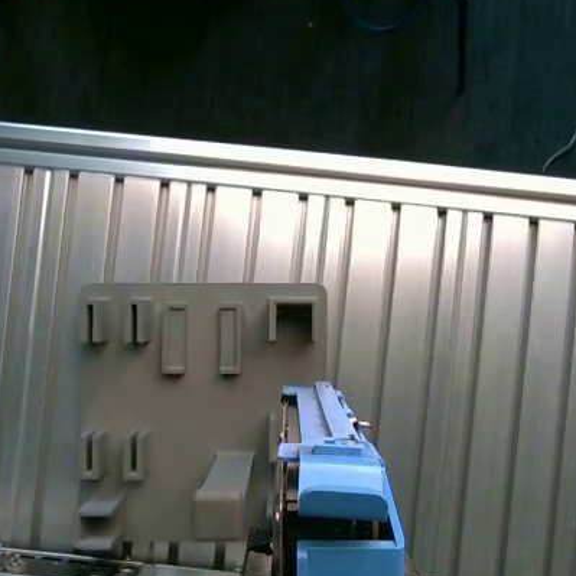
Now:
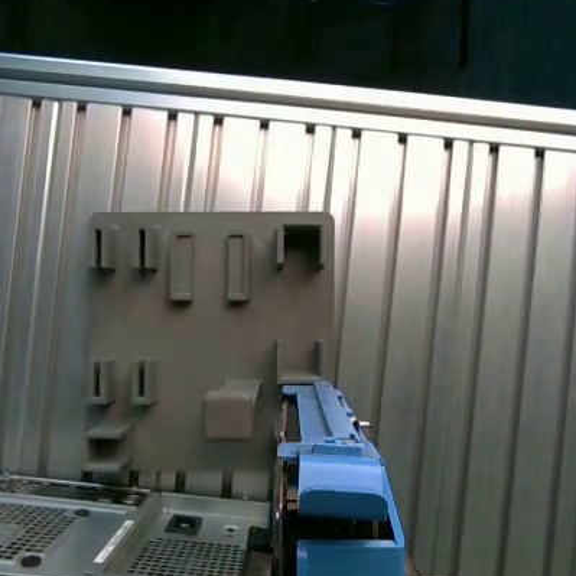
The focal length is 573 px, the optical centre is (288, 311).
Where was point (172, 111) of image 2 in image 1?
[164, 180]
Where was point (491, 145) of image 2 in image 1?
[485, 214]
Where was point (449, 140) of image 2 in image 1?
[442, 209]
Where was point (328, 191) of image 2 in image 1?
[321, 261]
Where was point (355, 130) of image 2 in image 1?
[348, 199]
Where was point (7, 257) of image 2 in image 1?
[0, 327]
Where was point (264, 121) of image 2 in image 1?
[257, 190]
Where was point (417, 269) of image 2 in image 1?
[411, 339]
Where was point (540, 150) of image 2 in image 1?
[534, 220]
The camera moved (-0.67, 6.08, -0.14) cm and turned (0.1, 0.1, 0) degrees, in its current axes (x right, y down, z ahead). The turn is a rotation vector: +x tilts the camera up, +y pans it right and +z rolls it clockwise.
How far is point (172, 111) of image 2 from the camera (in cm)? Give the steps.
Match in image 1: (164, 180)
Lens distortion: small
Corrected for the turn = (164, 180) rotated by (-0.1, -0.1, 0) degrees = (163, 181)
Shift in y = 181 − 111 = 70 px
Pixels from centre = 181 − 311 = -130 px
Depth = (focal length × move down − pixels from centre × move ahead) ÷ shift = (573 × 6.08 − (-130) × (-0.14)) ÷ 70 = (3483.84 − 18.2) ÷ 70 = 3465.64 ÷ 70 = 49.5 cm
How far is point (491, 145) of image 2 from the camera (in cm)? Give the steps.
Match in image 1: (485, 214)
Lens distortion: small
Corrected for the turn = (485, 214) rotated by (-0.1, -0.1, 0) degrees = (484, 215)
Shift in y = 215 − 145 = 70 px
Pixels from centre = 215 − 311 = -96 px
Depth = (focal length × move down − pixels from centre × move ahead) ÷ shift = (573 × 6.08 − (-96) × (-0.14)) ÷ 70 = (3483.84 − 13.44) ÷ 70 = 3470.4 ÷ 70 = 49.6 cm
